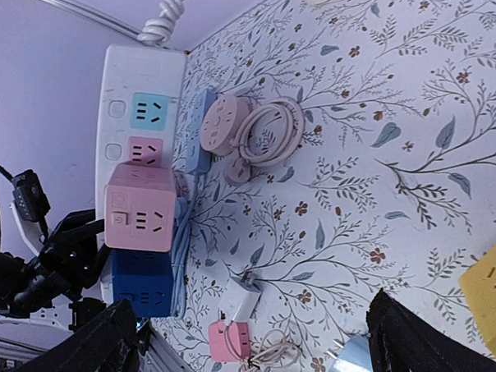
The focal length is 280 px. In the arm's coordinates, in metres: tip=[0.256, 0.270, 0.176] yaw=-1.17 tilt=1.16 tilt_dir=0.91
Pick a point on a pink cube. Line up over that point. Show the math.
Pink cube: at (140, 191)
Going straight down, the gripper lands at: (403, 297)
Offset right in the image ≈ -0.119 m
Offset up in the image ≈ 0.091 m
Image right, in the arm's axes = (cos(yaw), sin(yaw)) = (cos(-1.17), sin(-1.17)) = (0.390, -0.921)
Image up, in the arm's axes = (-sin(yaw), cos(yaw)) = (0.921, 0.390)
Move = offset right × image right + offset up × image up = -0.119 × (0.390, -0.921) + 0.091 × (0.921, 0.390) = (0.037, 0.145) m
New position = tip + move = (0.256, 0.270) + (0.037, 0.145) = (0.293, 0.415) m
Length of the move = √(0.037² + 0.145²) = 0.150 m
Lined up to begin with (within 0.02 m)? 0.150 ≥ 0.02, so no
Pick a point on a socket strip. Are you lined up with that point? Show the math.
Socket strip: at (142, 84)
Going straight down, the gripper lands at: (403, 297)
Offset right in the image ≈ -0.107 m
Offset up in the image ≈ 0.185 m
Image right, in the arm's axes = (cos(yaw), sin(yaw)) = (cos(-1.17), sin(-1.17)) = (0.390, -0.921)
Image up, in the arm's axes = (-sin(yaw), cos(yaw)) = (0.921, 0.390)
Move = offset right × image right + offset up × image up = -0.107 × (0.390, -0.921) + 0.185 × (0.921, 0.390) = (0.129, 0.171) m
New position = tip + move = (0.256, 0.270) + (0.129, 0.171) = (0.385, 0.441) m
Length of the move = √(0.129² + 0.171²) = 0.214 m
Lined up (within 0.02 m)? 0.214 ≥ 0.02, so no
